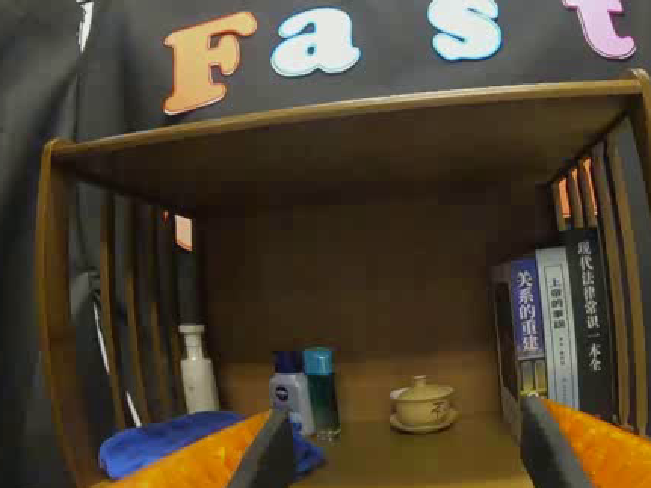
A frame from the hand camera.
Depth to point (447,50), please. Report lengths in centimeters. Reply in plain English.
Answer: Relative to the camera, point (447,50) sits at a depth of 112.6 cm.
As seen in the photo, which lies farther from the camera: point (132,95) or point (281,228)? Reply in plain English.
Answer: From the camera's viewpoint, the farther of point (132,95) and point (281,228) is point (132,95).
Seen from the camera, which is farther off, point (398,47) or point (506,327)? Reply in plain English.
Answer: Between point (506,327) and point (398,47), the one that lies farther from the camera is point (398,47).
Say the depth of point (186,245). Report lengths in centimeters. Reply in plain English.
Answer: The z-distance from the camera to point (186,245) is 75.6 cm.
